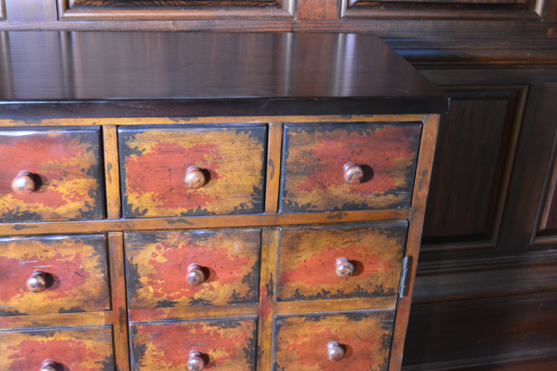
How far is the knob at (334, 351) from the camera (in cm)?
119.4
